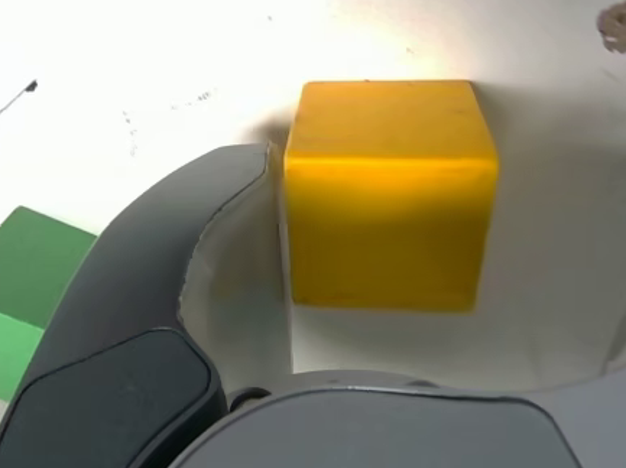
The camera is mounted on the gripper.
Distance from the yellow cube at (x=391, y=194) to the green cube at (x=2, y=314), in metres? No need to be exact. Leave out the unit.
0.11
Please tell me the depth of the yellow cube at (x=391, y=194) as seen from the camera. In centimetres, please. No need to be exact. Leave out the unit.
11
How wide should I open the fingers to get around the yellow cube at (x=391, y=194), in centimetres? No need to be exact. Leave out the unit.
4
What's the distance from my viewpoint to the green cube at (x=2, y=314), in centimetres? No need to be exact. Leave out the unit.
15
